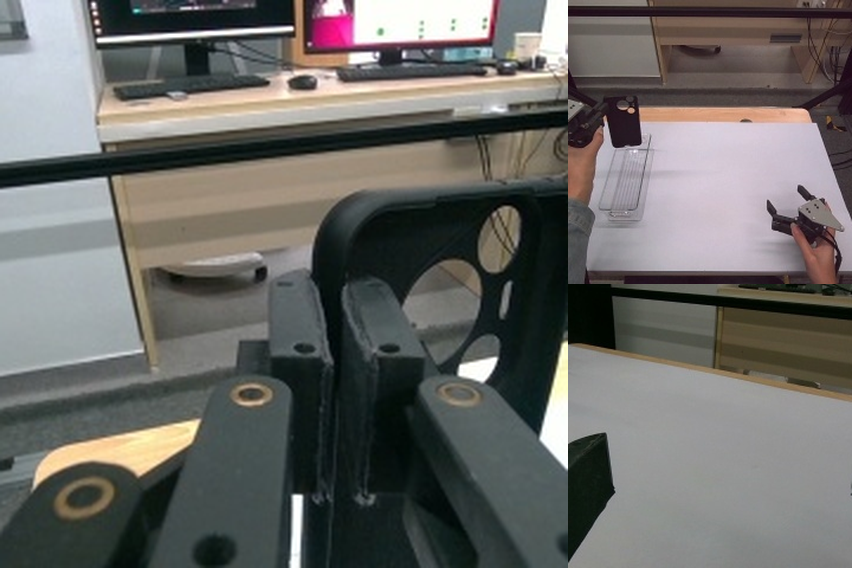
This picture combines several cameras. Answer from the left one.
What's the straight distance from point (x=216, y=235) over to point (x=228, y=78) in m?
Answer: 0.48 m
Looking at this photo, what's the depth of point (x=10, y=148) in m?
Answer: 1.15 m
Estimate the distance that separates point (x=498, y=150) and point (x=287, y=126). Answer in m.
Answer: 0.65 m
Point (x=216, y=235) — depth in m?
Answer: 1.43 m
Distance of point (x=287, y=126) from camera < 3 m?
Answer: yes
